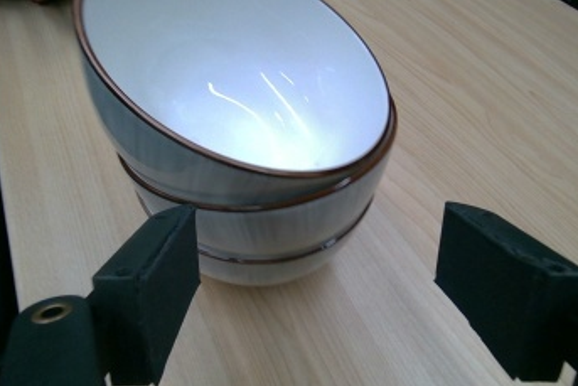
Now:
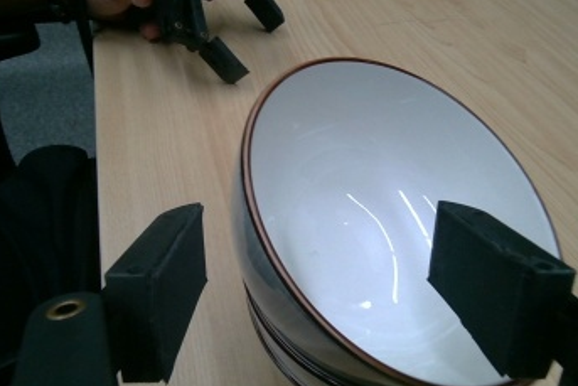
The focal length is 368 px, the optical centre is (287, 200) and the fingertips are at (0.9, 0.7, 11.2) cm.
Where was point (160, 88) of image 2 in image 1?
[55, 47]
